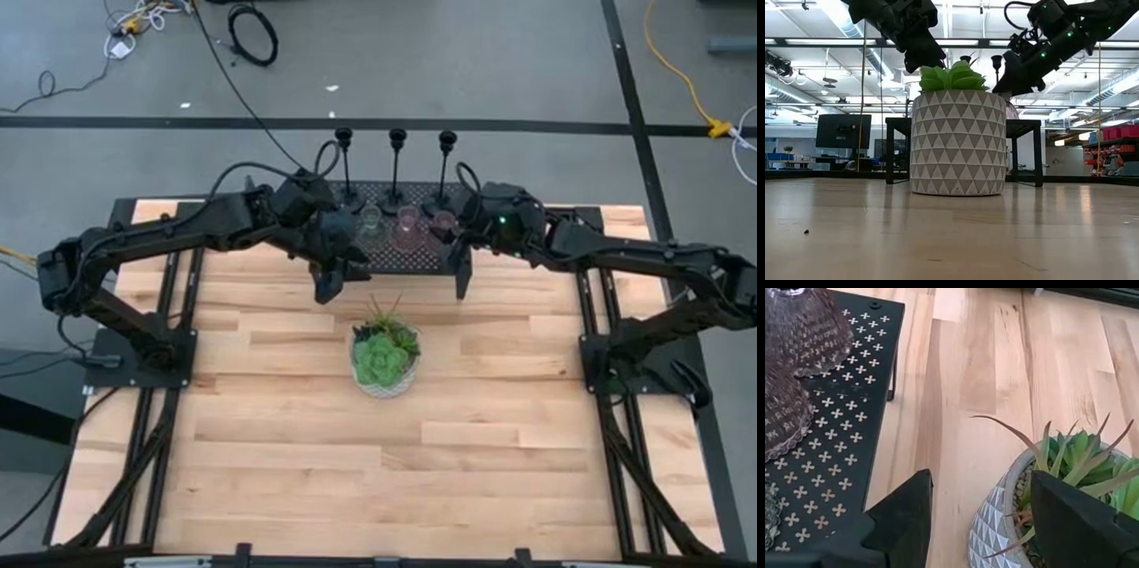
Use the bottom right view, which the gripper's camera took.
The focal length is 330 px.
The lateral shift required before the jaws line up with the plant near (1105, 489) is 81 mm right.
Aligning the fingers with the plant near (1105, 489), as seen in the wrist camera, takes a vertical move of 46 mm down.
